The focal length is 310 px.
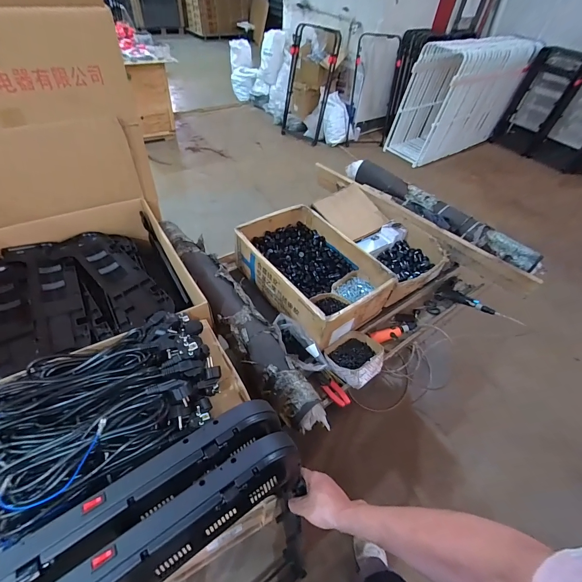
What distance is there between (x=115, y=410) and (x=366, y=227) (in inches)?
46.94

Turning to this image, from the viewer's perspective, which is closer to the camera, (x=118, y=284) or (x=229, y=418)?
(x=229, y=418)

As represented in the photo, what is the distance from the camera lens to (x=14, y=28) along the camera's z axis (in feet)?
2.233

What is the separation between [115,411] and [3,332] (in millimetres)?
519

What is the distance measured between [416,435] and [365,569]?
61.0 centimetres

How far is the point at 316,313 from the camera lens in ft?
3.039

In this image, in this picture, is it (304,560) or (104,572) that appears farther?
(304,560)

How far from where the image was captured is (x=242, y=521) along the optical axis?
1007mm

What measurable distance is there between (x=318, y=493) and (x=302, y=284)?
736 mm

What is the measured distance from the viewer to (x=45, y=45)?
725 millimetres

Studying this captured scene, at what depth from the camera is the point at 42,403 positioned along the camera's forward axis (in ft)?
1.714

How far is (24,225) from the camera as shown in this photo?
94.6cm

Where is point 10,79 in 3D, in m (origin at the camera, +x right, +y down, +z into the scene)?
(-0.643, -0.485, 0.715)

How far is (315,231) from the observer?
132.4 centimetres

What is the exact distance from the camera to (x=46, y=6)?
69.6cm

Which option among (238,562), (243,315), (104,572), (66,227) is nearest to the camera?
(104,572)

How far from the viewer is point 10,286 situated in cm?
87.0

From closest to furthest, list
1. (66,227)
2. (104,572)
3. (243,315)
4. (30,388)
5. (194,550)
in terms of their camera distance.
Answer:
(104,572) < (194,550) < (30,388) < (243,315) < (66,227)

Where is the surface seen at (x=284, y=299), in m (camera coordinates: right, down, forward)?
(-0.022, 0.028, 1.038)

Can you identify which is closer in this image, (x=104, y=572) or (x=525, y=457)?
(x=104, y=572)

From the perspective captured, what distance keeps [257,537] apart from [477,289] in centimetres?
140.4

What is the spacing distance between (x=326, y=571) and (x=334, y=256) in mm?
1185

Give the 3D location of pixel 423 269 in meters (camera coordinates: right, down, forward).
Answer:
(0.567, -0.091, 1.331)
